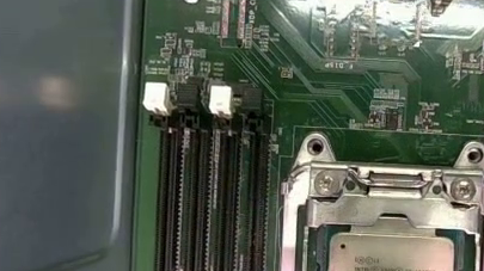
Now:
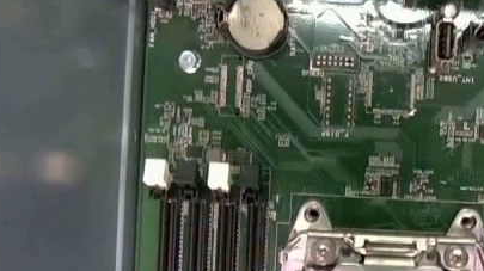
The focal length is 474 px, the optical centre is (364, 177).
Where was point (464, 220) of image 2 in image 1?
[470, 154]
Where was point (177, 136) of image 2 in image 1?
[178, 68]
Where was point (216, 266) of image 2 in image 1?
[218, 199]
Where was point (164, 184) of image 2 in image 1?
[164, 109]
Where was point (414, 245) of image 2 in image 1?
[419, 176]
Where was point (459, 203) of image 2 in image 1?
[465, 136]
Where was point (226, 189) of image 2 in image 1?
[228, 115]
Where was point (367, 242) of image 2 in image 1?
[372, 174]
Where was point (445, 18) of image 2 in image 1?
out of view
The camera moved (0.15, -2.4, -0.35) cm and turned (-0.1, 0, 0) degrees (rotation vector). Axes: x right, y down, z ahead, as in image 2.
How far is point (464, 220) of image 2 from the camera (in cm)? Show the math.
Same point in image 1: (470, 154)
Lens distortion: small
Without the rotation = (470, 154) rotated by (0.1, 0, 0) degrees = (470, 153)
Shift in y = 153 - 220 = -67 px
Pixels from centre = 153 - 177 = -24 px
Depth = (focal length · move down - pixels from centre · move ahead) / shift = (474 · (-2.4) - (-24) · (-0.35)) / (-67) = (-1137.6 - 8.4) / (-67) = -1146 / (-67) = 17.1 cm
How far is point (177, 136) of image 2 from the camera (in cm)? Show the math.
Same point in image 1: (178, 68)
Lens distortion: small
Without the rotation = (178, 68) rotated by (0.1, 0, 0) degrees = (178, 67)
Shift in y = 67 - 136 = -69 px
Pixels from centre = 67 - 177 = -110 px
Depth = (focal length · move down - pixels from centre · move ahead) / shift = (474 · (-2.4) - (-110) · (-0.35)) / (-69) = (-1137.6 - 38.5) / (-69) = -1176.1 / (-69) = 17.0 cm
